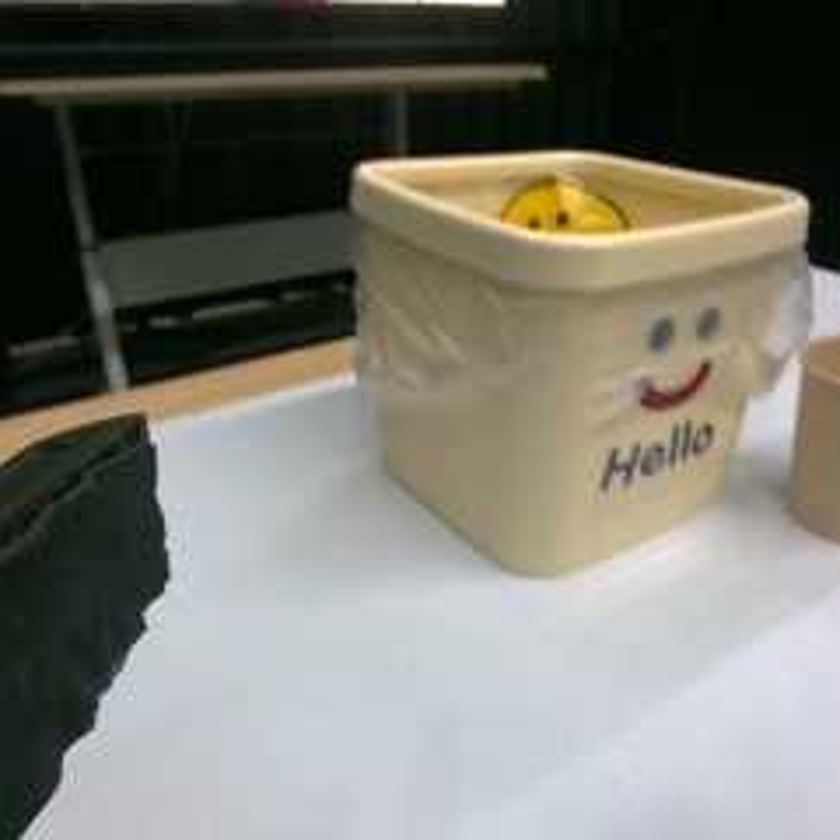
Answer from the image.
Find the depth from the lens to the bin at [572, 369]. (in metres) The bin at [572, 369] sits about 0.276 metres away.
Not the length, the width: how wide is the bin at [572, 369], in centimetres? Around 20.5 centimetres, I'd say.
